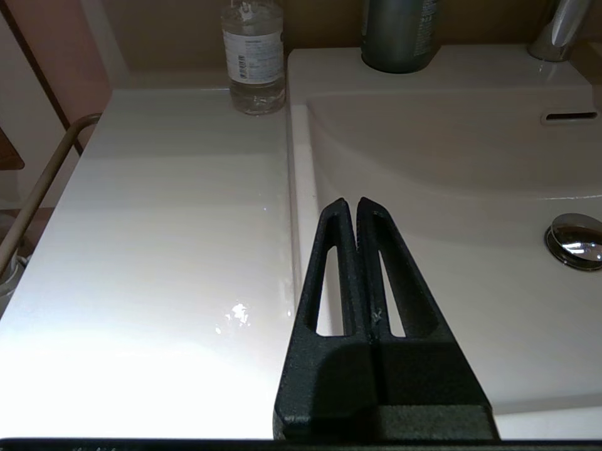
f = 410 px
Q: Please tell me the depth of point (561,235) as seen from the camera.
a) 29 cm b) 14 cm c) 20 cm d) 42 cm
A: d)
Q: At what distance from the camera does point (27,394) appear?
a) 56 cm b) 27 cm c) 13 cm
A: b)
Q: Estimate the camera's range to point (157,221).
a) 17 cm b) 38 cm c) 8 cm d) 82 cm
A: b)
Q: Does the gap between the lens and point (221,206) exceed 56 cm?
a) Yes b) No
A: b)
